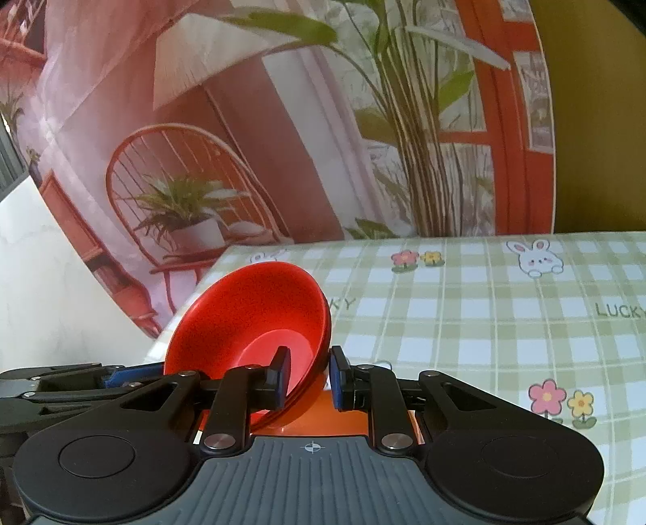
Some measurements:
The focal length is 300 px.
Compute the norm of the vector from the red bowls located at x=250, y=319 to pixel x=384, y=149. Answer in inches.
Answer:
Approximately 13.6 inches.
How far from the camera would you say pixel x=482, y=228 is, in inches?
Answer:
It's roughly 17.4 inches from the lens.
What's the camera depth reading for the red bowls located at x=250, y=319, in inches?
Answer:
7.9 inches, roughly.
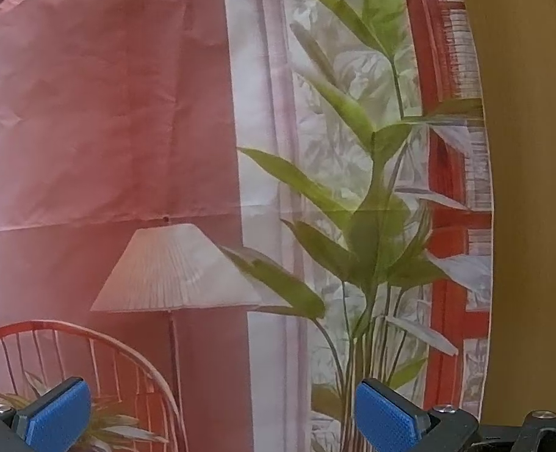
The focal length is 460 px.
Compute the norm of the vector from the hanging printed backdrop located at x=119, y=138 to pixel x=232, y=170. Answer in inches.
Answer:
Approximately 6.4 inches.
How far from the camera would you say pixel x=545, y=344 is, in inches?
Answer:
It's roughly 27.2 inches from the lens.
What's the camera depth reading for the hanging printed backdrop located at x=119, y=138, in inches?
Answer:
23.6 inches, roughly.
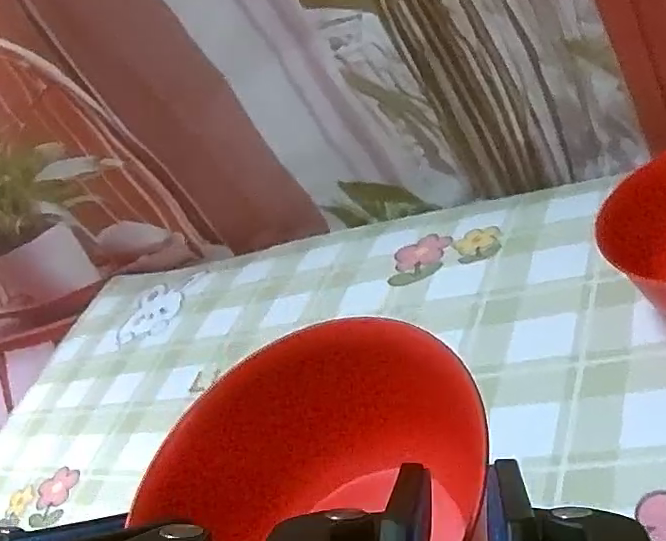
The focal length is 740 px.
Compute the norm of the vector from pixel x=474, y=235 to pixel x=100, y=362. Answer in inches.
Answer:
Approximately 13.1 inches.
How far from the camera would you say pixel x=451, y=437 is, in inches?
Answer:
It's roughly 7.0 inches from the lens.
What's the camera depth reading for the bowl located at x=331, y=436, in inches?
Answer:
8.2 inches, roughly.
